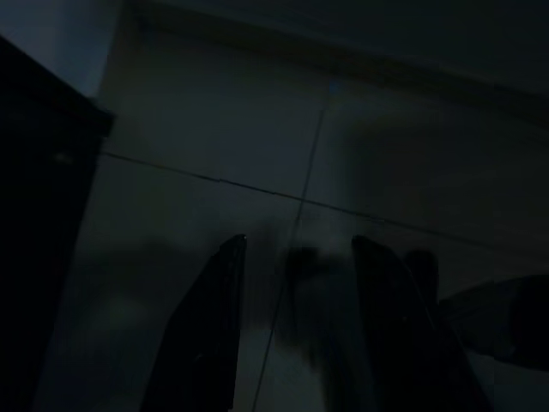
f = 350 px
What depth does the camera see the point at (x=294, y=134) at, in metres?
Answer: 0.657 m.
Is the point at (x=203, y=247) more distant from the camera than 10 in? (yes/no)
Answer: Yes.
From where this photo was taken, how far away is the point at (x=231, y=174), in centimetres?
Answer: 64.5 cm.
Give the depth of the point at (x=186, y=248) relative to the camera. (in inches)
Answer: 24.8 in.
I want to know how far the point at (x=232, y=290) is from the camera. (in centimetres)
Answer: 8.4 cm.
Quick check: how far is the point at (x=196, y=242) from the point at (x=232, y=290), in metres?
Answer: 0.566 m.
